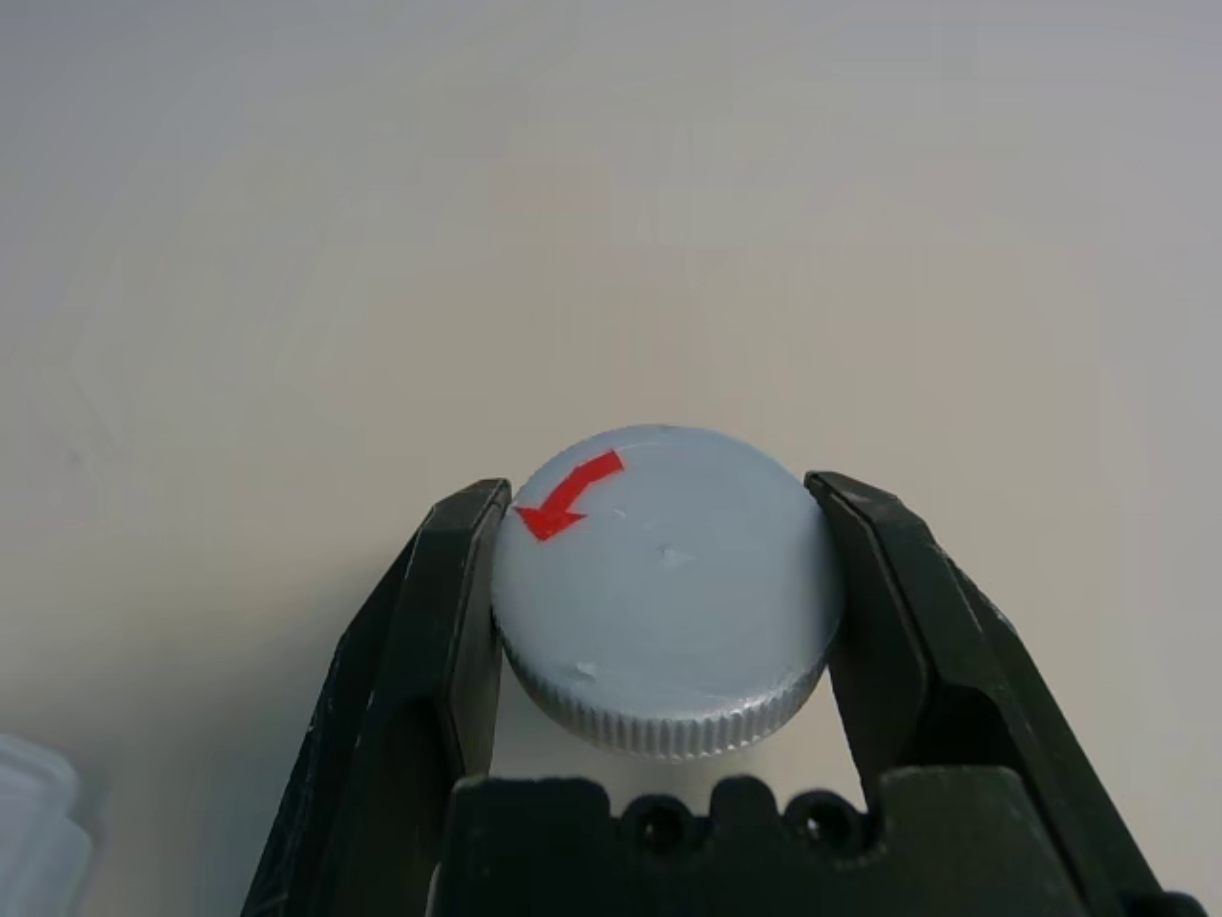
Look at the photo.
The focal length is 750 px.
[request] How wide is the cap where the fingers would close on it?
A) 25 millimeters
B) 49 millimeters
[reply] B
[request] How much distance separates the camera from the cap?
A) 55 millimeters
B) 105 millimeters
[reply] B
